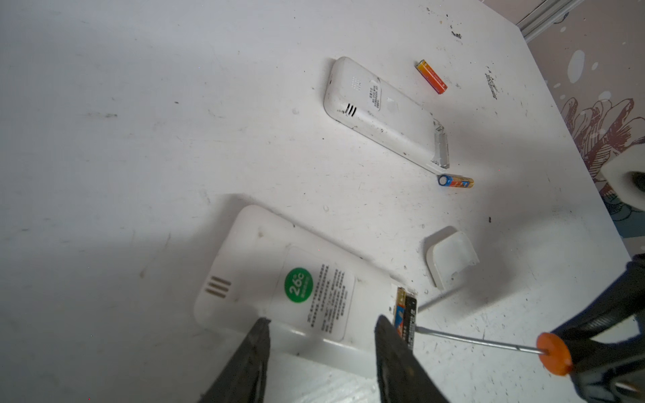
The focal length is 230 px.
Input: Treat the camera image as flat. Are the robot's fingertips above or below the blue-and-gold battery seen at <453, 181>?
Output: below
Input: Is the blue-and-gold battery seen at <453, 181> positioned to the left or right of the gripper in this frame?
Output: right
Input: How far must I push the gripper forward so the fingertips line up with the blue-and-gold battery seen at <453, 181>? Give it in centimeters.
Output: around 13 centimeters
